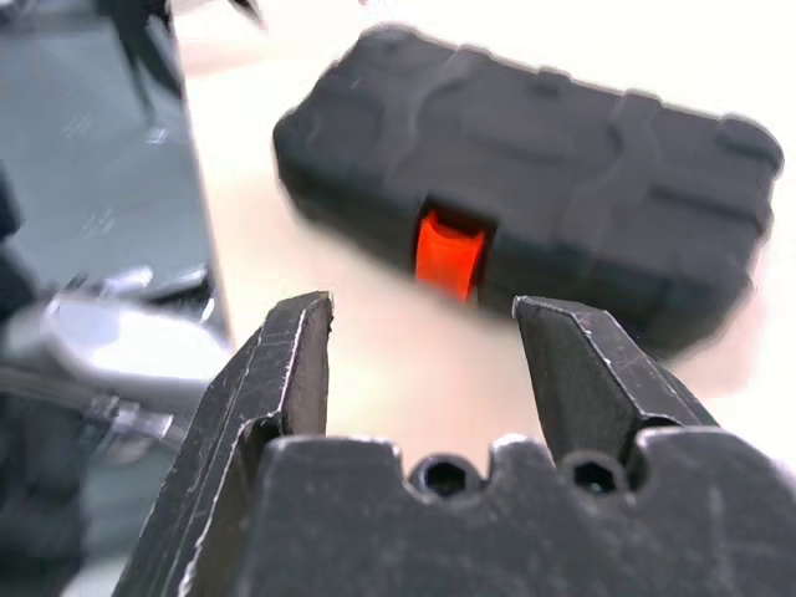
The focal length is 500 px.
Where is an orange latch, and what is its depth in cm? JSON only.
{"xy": [449, 251], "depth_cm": 21.3}
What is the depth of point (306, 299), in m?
0.09
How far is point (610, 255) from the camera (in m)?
0.20
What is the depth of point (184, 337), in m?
0.47
